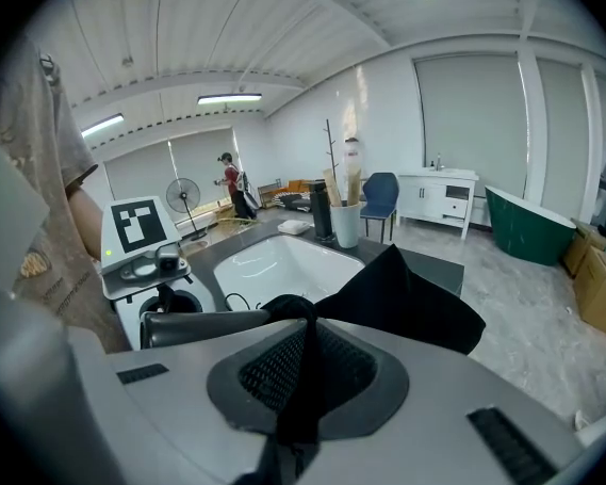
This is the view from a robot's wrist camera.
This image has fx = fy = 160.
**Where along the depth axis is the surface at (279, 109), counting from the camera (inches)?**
It's about 144.6 inches away.

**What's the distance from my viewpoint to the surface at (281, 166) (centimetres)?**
Roughly 460.2 centimetres from the viewpoint.

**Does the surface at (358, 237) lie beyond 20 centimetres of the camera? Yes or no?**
yes

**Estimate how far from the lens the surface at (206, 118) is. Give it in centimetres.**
Maybe 332.1 centimetres.

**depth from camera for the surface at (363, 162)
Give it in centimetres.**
Looks like 275.9 centimetres.

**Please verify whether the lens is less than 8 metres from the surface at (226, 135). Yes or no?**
yes

